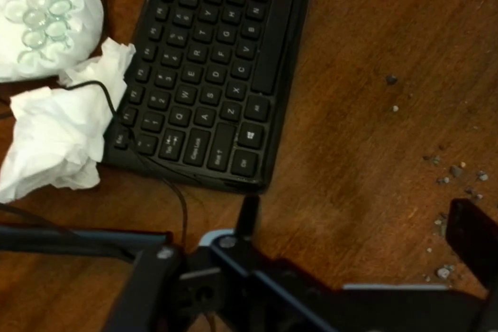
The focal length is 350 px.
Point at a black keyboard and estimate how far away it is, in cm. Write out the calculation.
Position in the image: (210, 75)
Edge pixels: (129, 67), (287, 100)
Size in the image = √((287 − 129)² + (100 − 67)²) = 161 px
Real size ≈ 13.2 cm
Depth = focal length × real size / size in the image = 350 × 13.2 / 161 = 28.7 cm
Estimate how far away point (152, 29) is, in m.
0.288
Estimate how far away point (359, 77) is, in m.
0.319
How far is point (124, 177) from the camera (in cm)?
28.9
